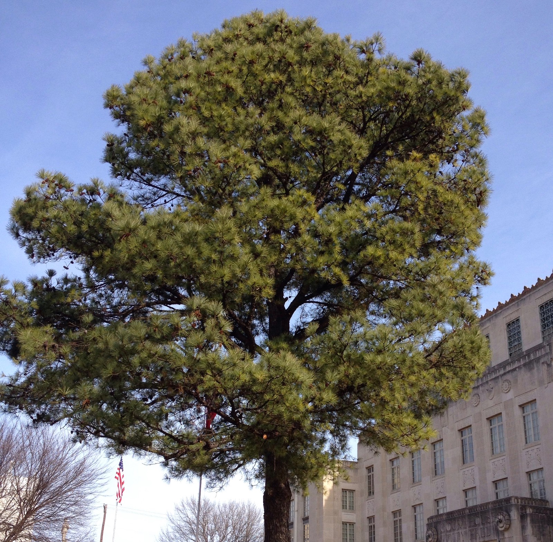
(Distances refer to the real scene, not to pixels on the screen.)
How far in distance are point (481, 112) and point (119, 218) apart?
7168 mm

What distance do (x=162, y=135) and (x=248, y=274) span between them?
3.22 m

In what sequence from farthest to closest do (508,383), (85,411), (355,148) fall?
(508,383) → (355,148) → (85,411)

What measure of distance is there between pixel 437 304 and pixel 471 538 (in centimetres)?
1798

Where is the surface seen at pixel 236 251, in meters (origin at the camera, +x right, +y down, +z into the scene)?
(-0.54, -0.26, 8.73)

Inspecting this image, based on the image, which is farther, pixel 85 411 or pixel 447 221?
pixel 447 221

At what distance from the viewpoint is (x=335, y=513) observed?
3891 centimetres

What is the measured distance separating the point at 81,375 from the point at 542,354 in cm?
2101

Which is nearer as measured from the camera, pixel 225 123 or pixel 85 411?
pixel 85 411

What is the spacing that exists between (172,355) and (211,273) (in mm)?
1284

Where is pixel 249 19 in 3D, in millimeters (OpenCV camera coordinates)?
(-554, -5075, 12922)

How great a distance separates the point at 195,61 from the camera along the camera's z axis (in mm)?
11633

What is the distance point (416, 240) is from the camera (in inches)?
383

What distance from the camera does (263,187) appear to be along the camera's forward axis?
9.57m

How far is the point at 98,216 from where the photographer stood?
9.63 m

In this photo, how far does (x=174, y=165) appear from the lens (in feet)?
33.2

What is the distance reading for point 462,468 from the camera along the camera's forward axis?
2889 cm

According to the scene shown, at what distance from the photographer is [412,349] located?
8773 millimetres

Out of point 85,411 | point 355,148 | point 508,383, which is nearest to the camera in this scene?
point 85,411

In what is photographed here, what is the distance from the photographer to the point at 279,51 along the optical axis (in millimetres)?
11406

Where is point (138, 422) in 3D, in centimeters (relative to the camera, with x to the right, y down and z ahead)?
(-194, 213, 901)

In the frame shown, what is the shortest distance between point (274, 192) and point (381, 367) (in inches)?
142
